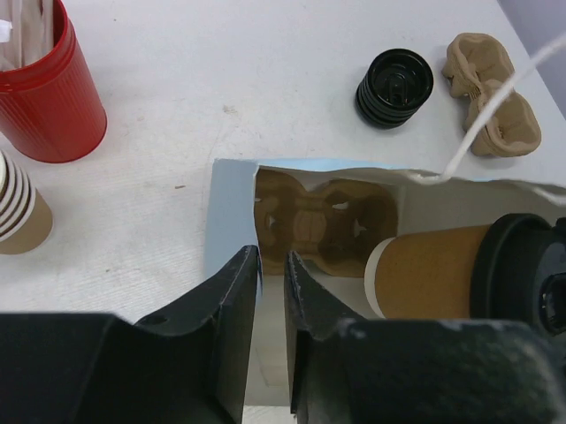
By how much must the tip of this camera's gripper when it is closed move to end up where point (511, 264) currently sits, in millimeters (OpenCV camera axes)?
(109, 5, 5)

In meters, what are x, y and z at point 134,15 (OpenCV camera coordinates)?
(-0.204, -0.280, 0.479)

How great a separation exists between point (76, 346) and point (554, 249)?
193 mm

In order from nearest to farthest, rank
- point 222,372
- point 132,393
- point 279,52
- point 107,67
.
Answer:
point 132,393, point 222,372, point 107,67, point 279,52

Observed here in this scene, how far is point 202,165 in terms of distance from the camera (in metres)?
0.44

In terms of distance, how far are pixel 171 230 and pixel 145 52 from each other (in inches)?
9.89

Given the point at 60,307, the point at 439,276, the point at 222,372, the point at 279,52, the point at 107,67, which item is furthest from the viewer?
the point at 279,52

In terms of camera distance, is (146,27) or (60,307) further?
(146,27)

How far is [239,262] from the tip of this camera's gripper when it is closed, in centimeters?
3.0

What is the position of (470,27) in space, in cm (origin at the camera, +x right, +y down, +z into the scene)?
(36.1, -35.8, 65.4)

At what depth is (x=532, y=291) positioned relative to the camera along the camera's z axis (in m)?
0.15

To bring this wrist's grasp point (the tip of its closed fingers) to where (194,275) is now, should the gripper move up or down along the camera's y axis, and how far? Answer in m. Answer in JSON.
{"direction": "down", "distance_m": 0.050}

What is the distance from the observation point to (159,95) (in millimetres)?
451

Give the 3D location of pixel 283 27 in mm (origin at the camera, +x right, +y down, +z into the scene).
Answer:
(3, -294, 539)

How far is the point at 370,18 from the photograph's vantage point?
1.949ft

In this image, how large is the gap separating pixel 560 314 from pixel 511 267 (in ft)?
0.14

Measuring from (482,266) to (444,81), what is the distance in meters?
0.54

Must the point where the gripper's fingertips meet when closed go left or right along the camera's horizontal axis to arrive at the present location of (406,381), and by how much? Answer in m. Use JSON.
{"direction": "right", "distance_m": 0.016}

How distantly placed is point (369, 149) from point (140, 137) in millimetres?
314

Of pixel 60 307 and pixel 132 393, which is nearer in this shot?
pixel 132 393

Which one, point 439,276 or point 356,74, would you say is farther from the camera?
point 356,74

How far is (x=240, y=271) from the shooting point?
0.11 metres

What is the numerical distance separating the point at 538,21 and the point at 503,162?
1.205 ft

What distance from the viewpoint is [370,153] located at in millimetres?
509

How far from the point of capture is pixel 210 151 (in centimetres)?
44.5

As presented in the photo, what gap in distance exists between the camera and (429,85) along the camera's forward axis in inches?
18.37

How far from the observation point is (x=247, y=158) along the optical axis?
456 mm
